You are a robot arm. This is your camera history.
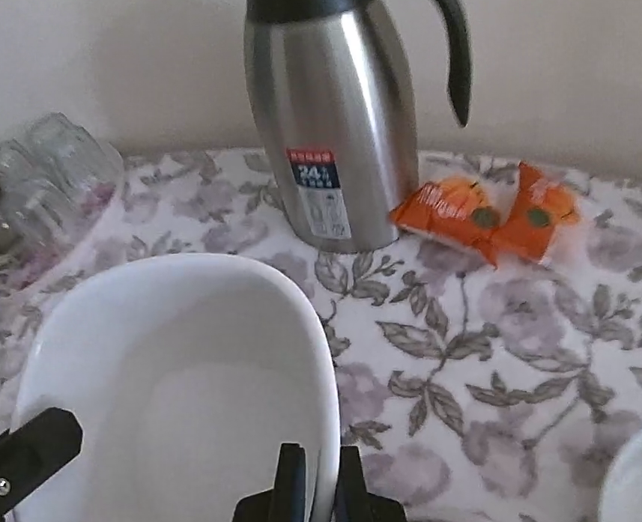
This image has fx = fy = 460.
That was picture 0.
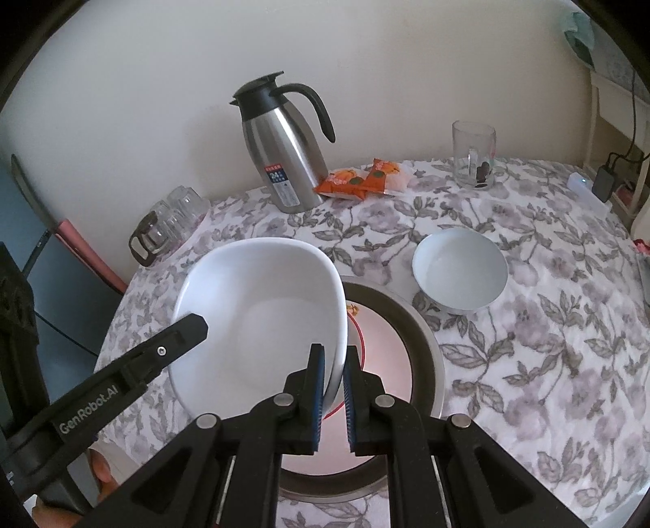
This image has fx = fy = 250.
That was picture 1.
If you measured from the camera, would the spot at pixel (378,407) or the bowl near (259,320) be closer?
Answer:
the spot at pixel (378,407)
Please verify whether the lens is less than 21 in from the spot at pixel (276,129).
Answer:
yes
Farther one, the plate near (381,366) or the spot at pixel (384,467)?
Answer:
the plate near (381,366)
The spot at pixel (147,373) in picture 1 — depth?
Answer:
3.4 in
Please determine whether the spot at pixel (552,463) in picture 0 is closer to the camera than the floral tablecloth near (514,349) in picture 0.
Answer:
yes
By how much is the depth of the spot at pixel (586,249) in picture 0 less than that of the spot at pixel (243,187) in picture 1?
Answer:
10.8 in
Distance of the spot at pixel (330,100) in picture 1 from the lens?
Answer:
16.9 in
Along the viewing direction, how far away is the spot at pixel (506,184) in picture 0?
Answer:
16.8 in
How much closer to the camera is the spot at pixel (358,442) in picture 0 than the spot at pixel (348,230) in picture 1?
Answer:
3.9 in
